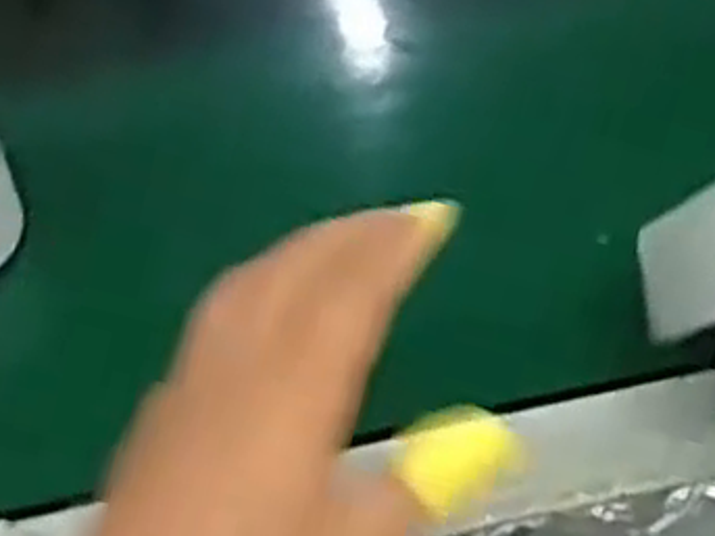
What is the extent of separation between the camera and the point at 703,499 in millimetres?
459

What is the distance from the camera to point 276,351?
35.8cm

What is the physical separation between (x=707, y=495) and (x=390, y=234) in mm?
155

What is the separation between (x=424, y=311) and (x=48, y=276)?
226 mm

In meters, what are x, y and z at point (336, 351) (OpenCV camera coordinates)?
(-0.005, 0.021, 0.358)

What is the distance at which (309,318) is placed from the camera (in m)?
0.362

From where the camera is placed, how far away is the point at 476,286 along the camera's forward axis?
86.4 centimetres

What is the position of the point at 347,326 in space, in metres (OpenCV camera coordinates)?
(-0.003, 0.015, 0.361)

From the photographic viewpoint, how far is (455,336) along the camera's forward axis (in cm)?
87.3

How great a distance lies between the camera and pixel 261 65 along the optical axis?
87.9 cm

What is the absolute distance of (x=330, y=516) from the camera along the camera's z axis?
1.137 feet

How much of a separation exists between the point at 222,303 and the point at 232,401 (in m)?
0.034

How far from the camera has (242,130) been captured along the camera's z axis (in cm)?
87.7

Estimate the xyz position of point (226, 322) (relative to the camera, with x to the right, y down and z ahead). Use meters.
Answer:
(-0.035, 0.014, 0.369)

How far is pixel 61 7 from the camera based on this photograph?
0.886 metres
